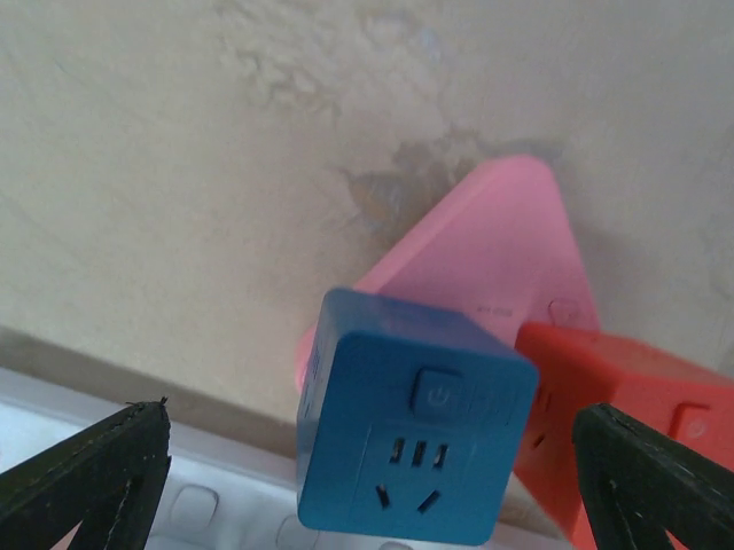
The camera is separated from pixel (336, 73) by 21 centimeters.
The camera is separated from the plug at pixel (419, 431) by 12 centimeters.
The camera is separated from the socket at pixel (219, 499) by 17 centimeters.
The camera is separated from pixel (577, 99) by 24 centimeters.
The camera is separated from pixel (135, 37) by 20 centimeters.
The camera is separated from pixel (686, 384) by 14 centimeters.
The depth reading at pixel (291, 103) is 21 centimeters.
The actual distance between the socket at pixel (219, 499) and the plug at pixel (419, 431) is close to 10 centimeters.
